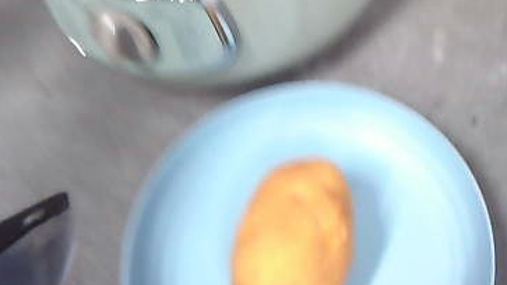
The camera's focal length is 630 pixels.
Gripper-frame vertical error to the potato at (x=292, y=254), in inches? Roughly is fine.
Move the gripper 4 inches down.
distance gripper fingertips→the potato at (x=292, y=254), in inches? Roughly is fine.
My estimate: 7 inches.
